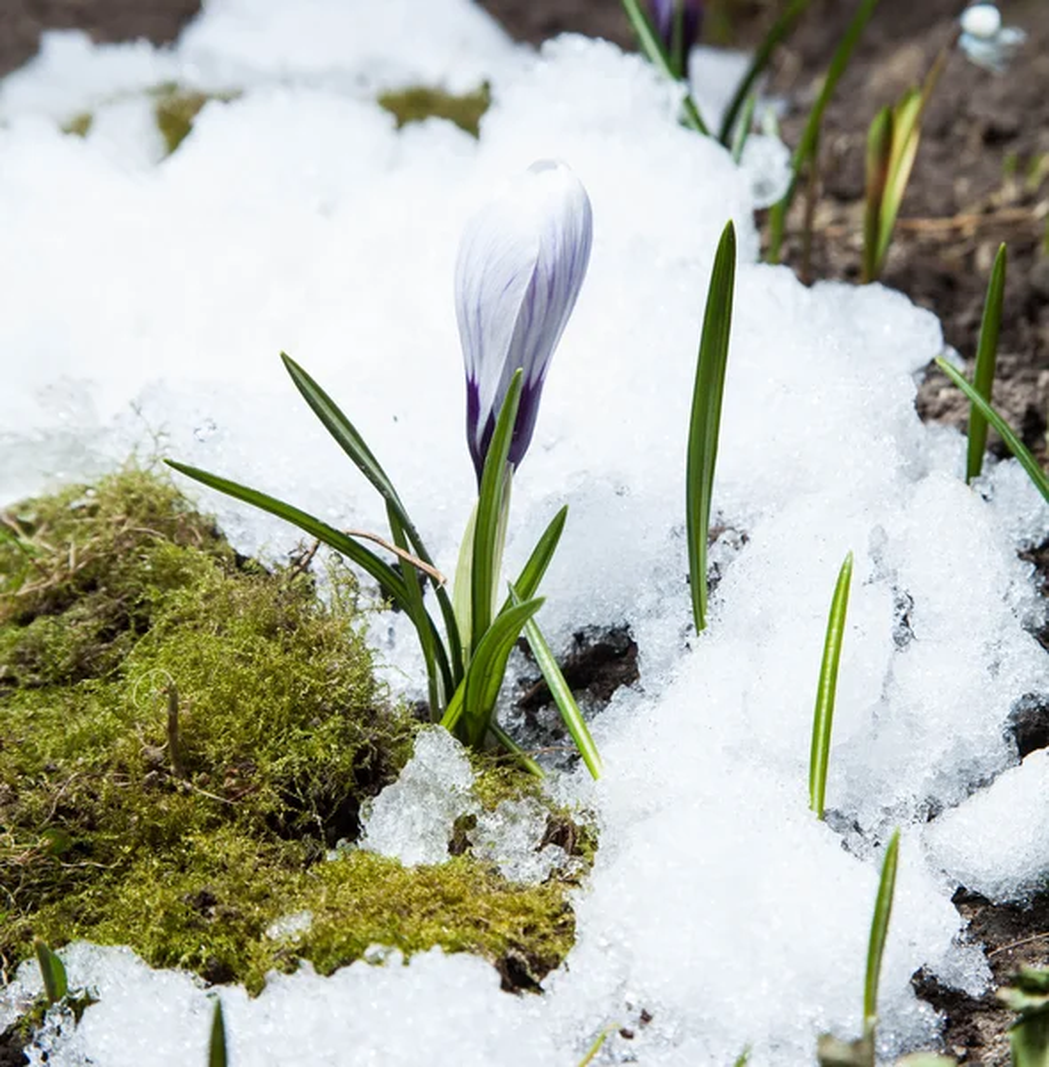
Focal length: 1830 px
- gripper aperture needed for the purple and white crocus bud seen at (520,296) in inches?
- approximately 0.6 inches
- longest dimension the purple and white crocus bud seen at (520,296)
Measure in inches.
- approximately 1.6 inches
